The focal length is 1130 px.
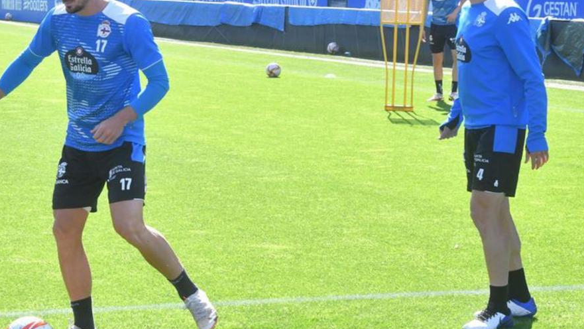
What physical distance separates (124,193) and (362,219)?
3.68m

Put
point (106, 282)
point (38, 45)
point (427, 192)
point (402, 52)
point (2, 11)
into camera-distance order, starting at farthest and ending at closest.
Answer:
point (2, 11) → point (402, 52) → point (427, 192) → point (106, 282) → point (38, 45)

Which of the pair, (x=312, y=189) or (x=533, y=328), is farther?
(x=312, y=189)

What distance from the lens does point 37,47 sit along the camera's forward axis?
18.9 feet

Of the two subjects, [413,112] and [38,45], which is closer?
[38,45]

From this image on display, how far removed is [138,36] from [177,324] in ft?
5.26

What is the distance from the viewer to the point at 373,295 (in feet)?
21.8

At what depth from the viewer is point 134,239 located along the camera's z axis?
5.44 meters

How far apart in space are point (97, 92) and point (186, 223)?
3.28 meters

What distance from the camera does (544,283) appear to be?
23.0 ft

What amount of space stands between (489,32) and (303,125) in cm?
865

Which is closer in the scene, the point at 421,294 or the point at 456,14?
the point at 421,294

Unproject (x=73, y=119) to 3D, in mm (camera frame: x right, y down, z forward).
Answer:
(-1095, -227, 5644)

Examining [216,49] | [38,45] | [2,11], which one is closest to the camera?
[38,45]

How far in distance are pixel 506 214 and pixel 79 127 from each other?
229 centimetres

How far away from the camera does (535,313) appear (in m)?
6.30

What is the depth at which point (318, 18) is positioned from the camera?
27.2 metres

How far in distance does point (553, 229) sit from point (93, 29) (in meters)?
4.50

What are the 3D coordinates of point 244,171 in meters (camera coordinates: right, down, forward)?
(-0.46, 0.07, 11.07)

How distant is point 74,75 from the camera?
5.57 meters

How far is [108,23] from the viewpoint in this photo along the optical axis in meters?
5.44

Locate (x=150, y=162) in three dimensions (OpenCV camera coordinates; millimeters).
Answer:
(-1458, -17, 11673)

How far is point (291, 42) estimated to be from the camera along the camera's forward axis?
1106 inches
